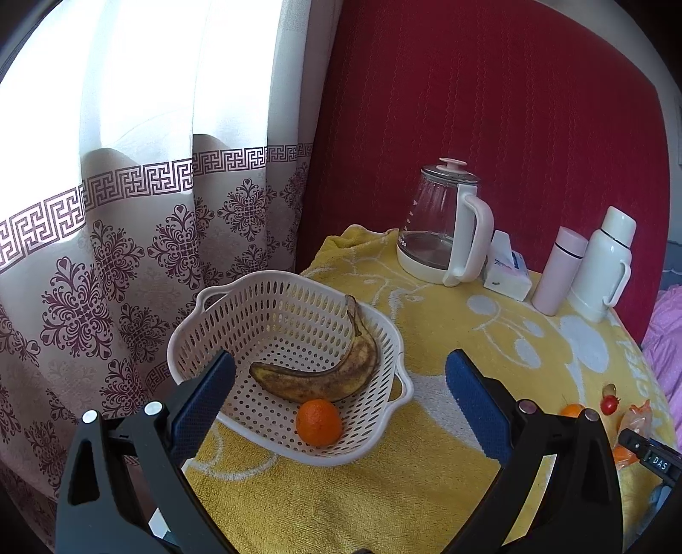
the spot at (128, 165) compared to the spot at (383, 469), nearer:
the spot at (383, 469)
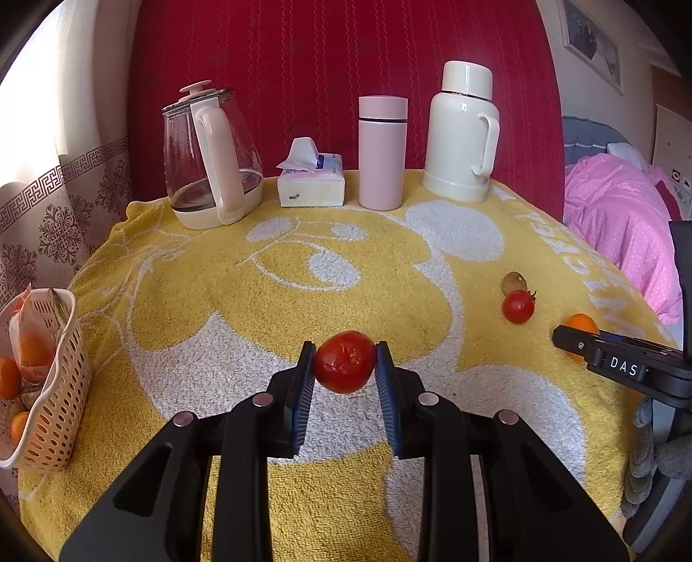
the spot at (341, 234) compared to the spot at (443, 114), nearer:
the spot at (341, 234)
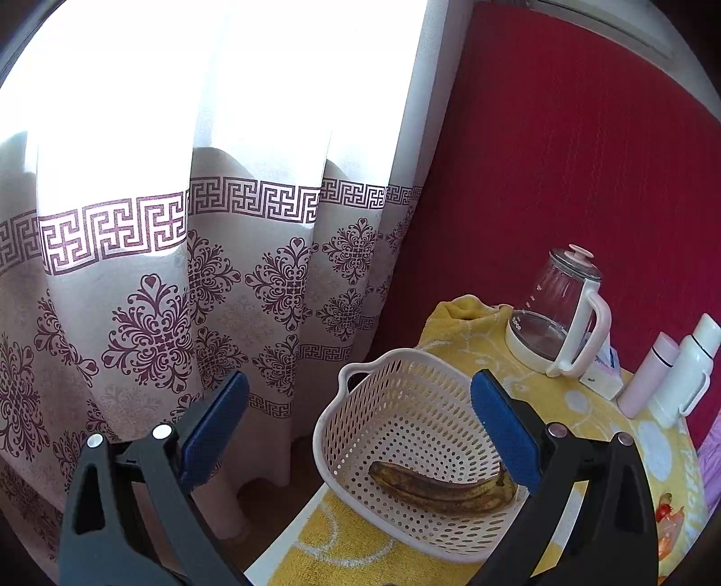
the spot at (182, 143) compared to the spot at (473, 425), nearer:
the spot at (182, 143)
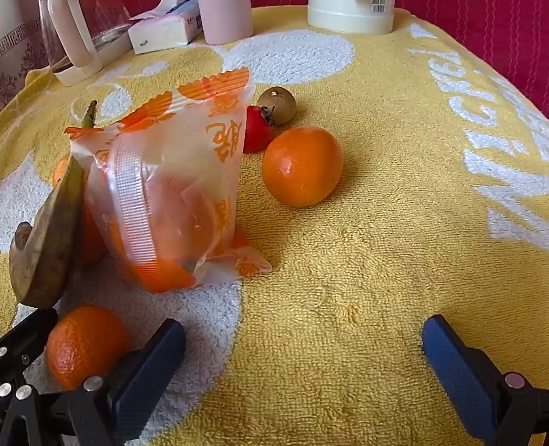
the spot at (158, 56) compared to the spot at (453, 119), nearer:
the spot at (453, 119)
